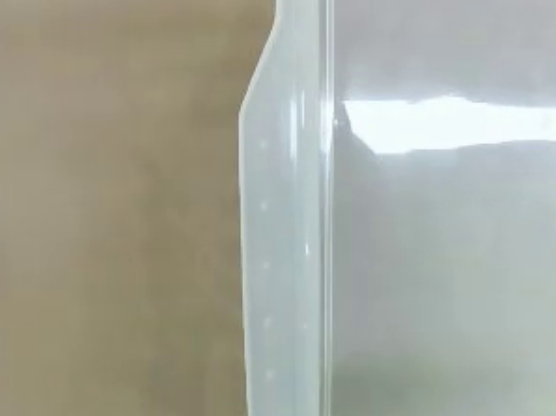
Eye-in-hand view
**Question:** What's the distance from my viewpoint to point (538,103), in mm?
**Answer:** ~182mm

**Question:** Camera distance of point (2,409), in mm?
**Answer:** ~194mm

**Question:** Where along the depth axis is point (508,359), counting from the camera, in mm?
**Answer:** ~196mm

**Question:** Point (446,55) and point (256,152): which of them is farther from the lens?
**Answer:** point (446,55)

**Question:** Along the viewing direction, how far away is point (525,112), in mm?
**Answer:** ~183mm

**Question:** From where this photo was taken, how far away is point (92,55), in mm?
**Answer:** ~177mm

**Question:** how far point (446,55) from point (2,409)
I need it in mm.
**Answer:** ~169mm

